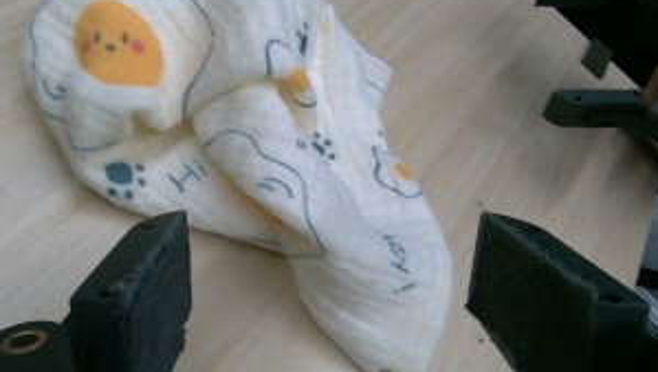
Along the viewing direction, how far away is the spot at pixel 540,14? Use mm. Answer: 396 millimetres
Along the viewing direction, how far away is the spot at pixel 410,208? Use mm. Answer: 204 millimetres
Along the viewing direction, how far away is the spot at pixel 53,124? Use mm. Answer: 156 millimetres
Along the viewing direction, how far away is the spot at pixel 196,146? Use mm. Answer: 174 millimetres
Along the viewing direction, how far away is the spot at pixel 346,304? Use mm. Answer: 165 millimetres
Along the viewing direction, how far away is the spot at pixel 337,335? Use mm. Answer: 173 millimetres
